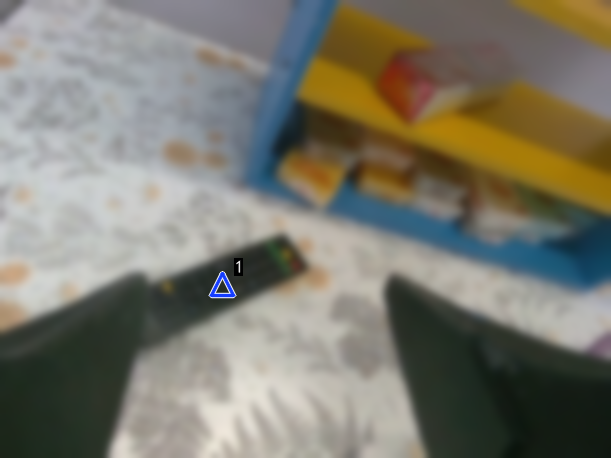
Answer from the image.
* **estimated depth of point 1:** 14.2 inches.
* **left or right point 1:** Left.
